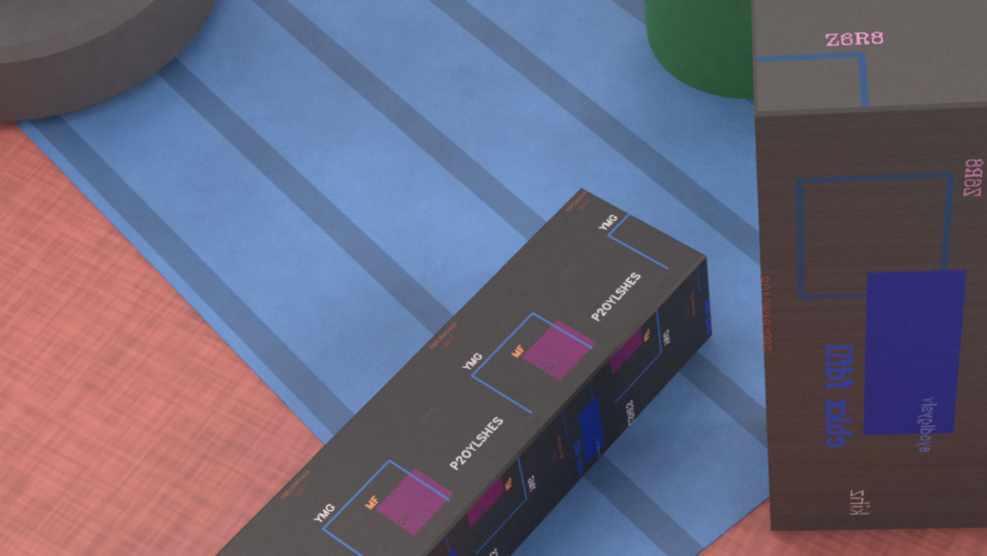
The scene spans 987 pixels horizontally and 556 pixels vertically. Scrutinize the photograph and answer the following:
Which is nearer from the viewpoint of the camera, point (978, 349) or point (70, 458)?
point (978, 349)

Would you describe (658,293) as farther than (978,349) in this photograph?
Yes

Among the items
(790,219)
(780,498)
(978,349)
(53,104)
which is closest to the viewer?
(790,219)

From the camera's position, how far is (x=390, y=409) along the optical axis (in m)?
0.571

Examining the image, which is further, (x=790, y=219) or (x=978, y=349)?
(x=978, y=349)

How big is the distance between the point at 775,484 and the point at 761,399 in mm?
51

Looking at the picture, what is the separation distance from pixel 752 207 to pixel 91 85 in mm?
225

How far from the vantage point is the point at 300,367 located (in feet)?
2.074

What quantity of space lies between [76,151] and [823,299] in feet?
0.996

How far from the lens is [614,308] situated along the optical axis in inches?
22.95

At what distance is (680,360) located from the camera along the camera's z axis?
611mm

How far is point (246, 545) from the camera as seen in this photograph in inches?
21.61

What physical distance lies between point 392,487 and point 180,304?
0.132 m

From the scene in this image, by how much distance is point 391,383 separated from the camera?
57.6 centimetres

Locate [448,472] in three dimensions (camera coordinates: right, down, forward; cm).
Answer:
(-1.2, 5.1, 55.5)

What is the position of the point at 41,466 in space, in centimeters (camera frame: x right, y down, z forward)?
(-13.4, 5.6, 62.2)

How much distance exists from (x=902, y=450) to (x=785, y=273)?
0.080 m

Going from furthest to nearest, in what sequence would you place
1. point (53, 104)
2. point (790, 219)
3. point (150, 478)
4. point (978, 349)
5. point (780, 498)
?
point (53, 104) > point (150, 478) > point (780, 498) > point (978, 349) > point (790, 219)

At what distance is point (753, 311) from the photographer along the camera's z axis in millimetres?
624

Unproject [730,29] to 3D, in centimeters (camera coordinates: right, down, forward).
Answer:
(7.4, -7.8, 65.5)

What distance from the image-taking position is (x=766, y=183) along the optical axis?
463 mm

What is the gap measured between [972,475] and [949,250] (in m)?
0.094

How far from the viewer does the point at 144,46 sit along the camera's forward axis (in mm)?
704
